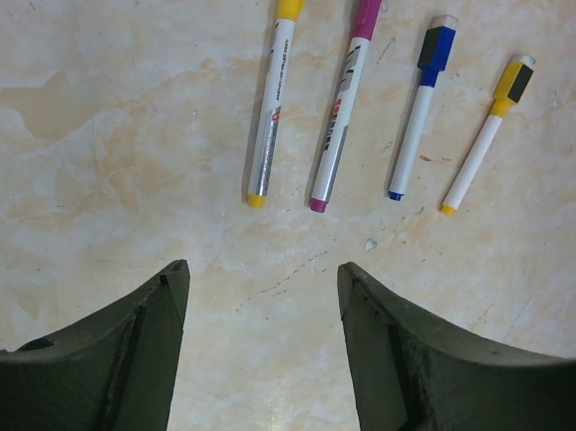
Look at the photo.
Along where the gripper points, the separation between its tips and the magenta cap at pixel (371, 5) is 142 mm.
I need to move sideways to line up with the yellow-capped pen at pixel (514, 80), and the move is 159 mm right.
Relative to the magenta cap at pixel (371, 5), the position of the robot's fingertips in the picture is lower.
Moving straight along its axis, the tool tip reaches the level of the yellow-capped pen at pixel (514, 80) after 149 mm.
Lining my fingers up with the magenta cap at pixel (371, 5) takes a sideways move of 56 mm right.
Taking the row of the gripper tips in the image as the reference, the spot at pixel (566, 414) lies below it.
